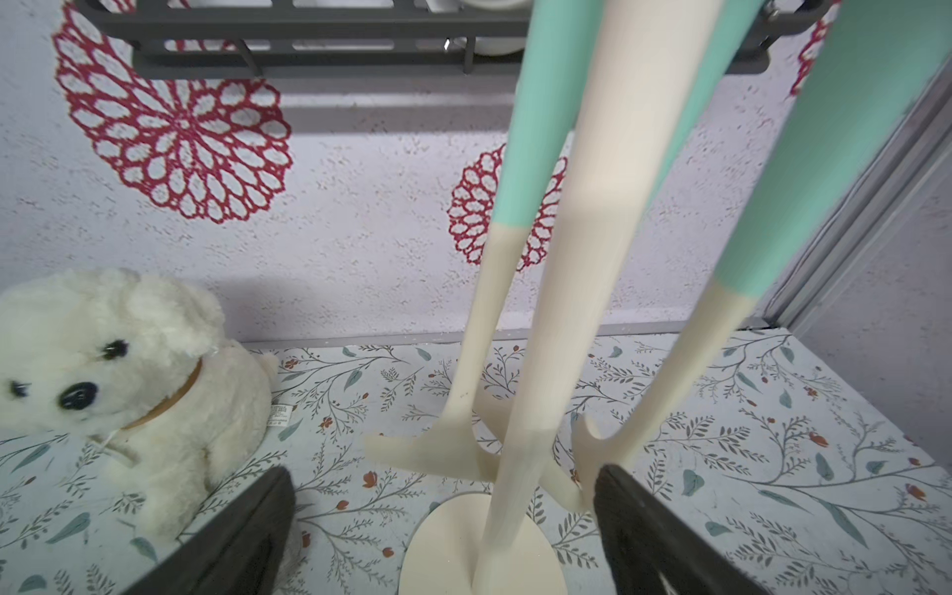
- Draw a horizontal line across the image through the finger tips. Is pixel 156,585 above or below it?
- below
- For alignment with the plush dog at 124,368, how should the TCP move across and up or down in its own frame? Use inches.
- left 9.0 in, down 2.4 in
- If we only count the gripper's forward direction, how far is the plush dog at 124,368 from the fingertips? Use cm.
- around 12.3 cm
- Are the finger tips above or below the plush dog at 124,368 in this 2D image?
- below
